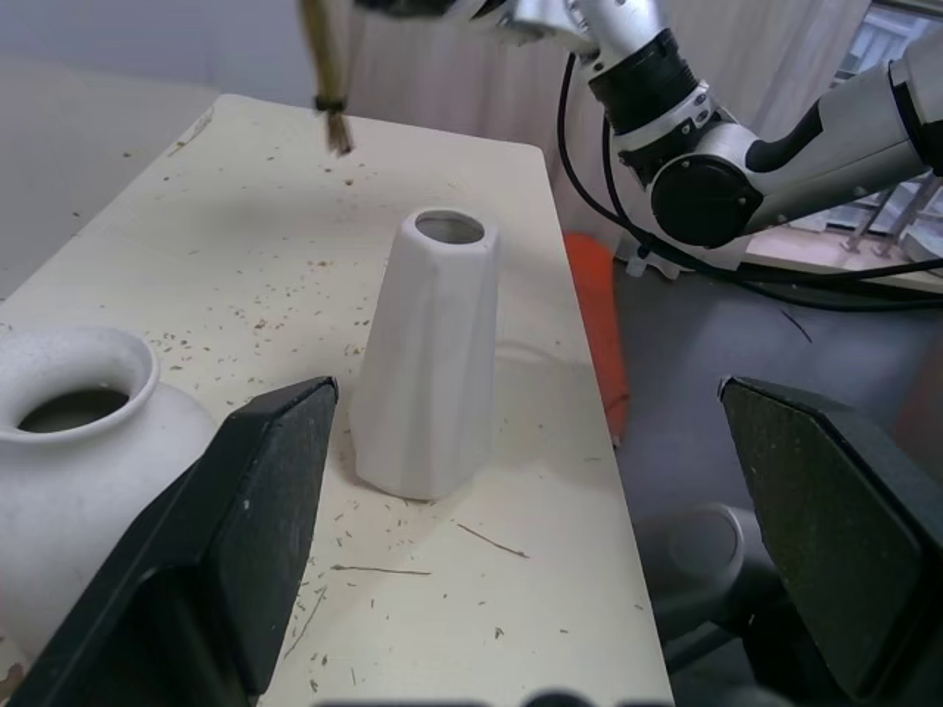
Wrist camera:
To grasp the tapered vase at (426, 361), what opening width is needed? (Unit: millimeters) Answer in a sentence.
The real width of the tapered vase at (426, 361) is roughly 58 mm.
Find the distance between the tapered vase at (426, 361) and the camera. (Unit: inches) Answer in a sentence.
The z-distance from the camera to the tapered vase at (426, 361) is 9.9 in.
